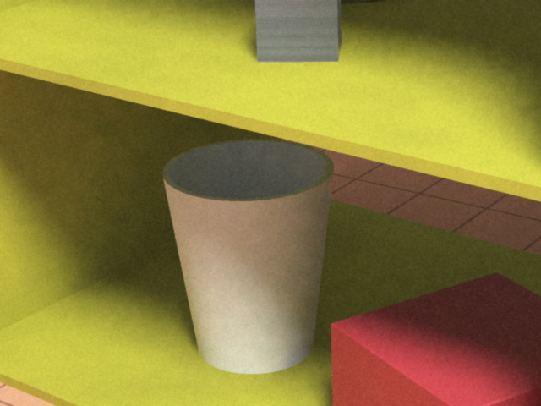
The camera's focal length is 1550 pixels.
How far back from the lens is the cup at (251, 248)? -> 68.8 cm
Give the depth of the spot at (293, 365) relative to the camera. -> 72.8 cm
From the camera, how far is the spot at (498, 155)? -> 53.1 cm
What depth would a depth sensor at the camera report for the spot at (230, 192)? -> 75.1 cm
Can you tell how far the spot at (189, 189) is from the camera? -> 73.7 cm
From the camera, how far is the spot at (284, 304)? -> 70.7 cm
Checking: how far is the spot at (241, 116) from my camera right now? -> 57.8 cm
